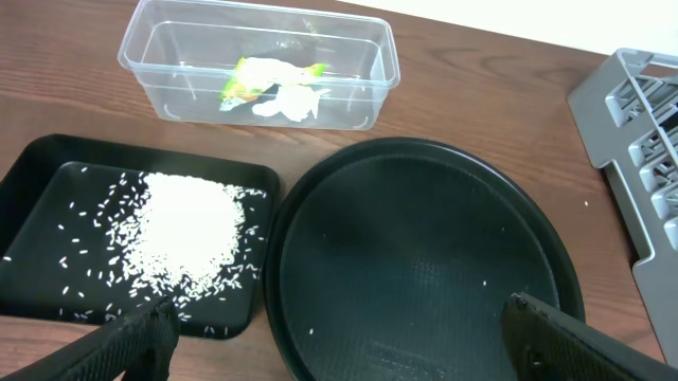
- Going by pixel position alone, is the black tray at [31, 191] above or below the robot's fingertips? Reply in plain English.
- The black tray at [31, 191] appears above the robot's fingertips in the photo.
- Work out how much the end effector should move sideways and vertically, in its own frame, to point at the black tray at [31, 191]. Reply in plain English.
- In the gripper's own frame, pointing the fingers straight at the black tray at [31, 191] calls for a shift of 333 mm to the left and 88 mm down.
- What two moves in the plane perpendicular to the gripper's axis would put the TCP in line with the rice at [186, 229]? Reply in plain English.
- Aligning the claw with the rice at [186, 229] in the gripper frame takes 173 mm to the left and 134 mm down.
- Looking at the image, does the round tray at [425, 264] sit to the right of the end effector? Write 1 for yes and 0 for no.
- 1
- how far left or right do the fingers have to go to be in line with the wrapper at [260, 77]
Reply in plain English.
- Something like 94 mm to the left.
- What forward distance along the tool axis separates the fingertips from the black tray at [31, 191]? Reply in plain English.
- About 255 mm.
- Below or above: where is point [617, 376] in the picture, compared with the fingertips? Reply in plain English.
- In the picture, point [617, 376] is below the fingertips.
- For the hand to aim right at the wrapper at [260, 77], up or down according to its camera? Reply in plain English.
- Head up to aim at the wrapper at [260, 77].
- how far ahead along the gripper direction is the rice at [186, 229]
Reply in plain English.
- That'd be 253 mm.
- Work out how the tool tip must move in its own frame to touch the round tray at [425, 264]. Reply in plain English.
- Shift 98 mm to the right, 183 mm down and 255 mm forward.
